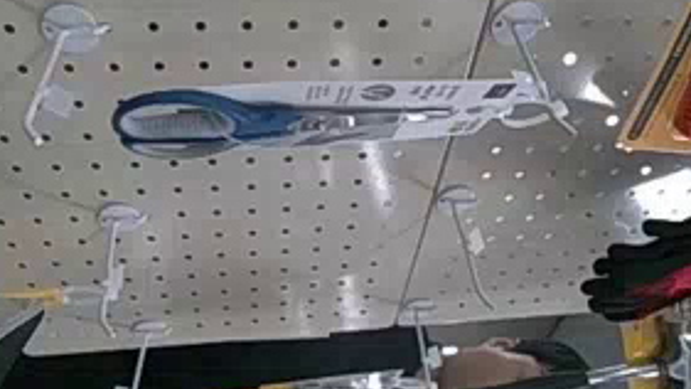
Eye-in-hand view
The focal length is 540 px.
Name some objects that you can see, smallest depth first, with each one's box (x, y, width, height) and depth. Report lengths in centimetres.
blue handled scissors: [113, 89, 342, 71]; 26.2 cm
white metal pegboard hook: [22, 5, 89, 143]; 32.1 cm
white metal pegboard hook: [438, 185, 59, 125]; 46.0 cm

